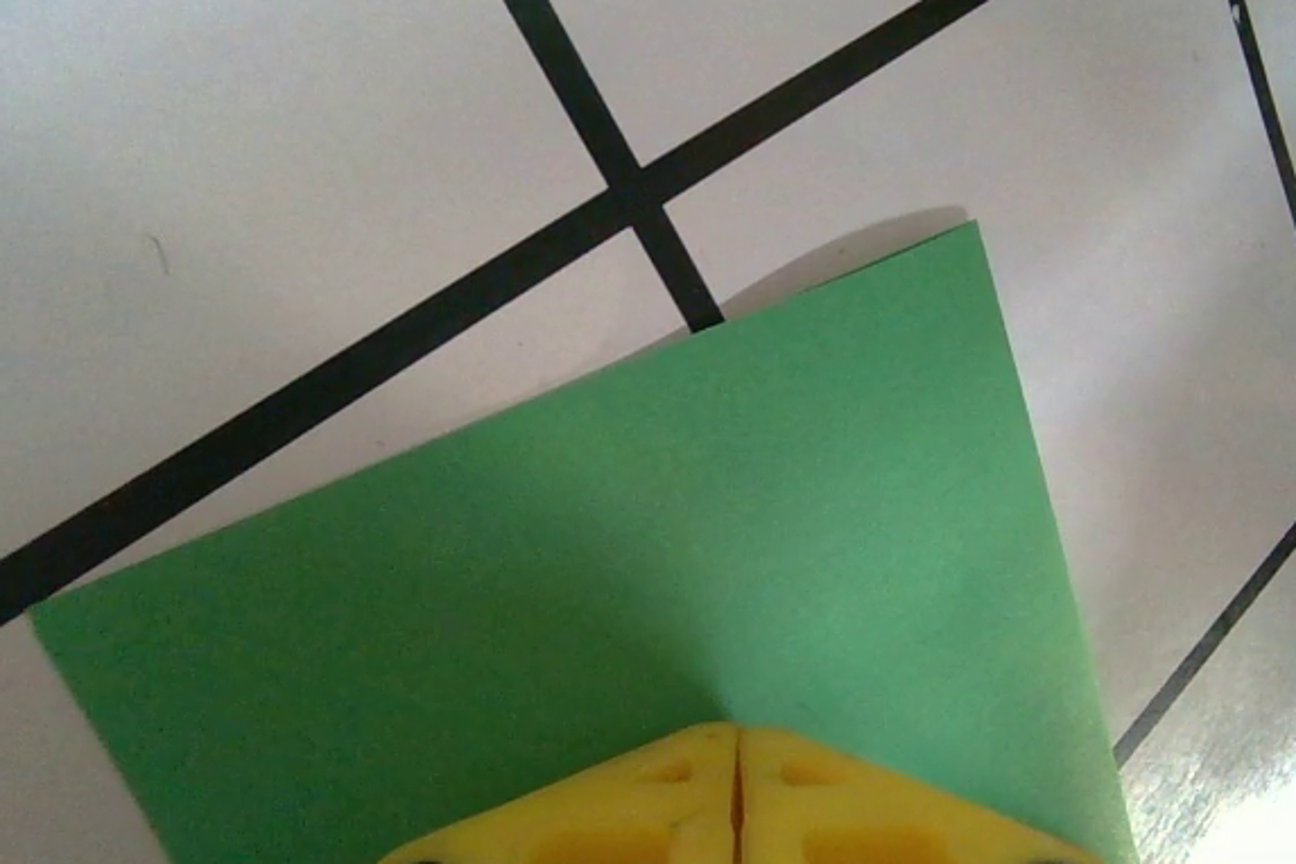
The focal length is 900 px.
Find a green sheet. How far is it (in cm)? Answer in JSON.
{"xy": [781, 519], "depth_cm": 9.5}
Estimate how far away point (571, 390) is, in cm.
8.3
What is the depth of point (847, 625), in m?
0.101
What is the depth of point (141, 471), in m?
0.067
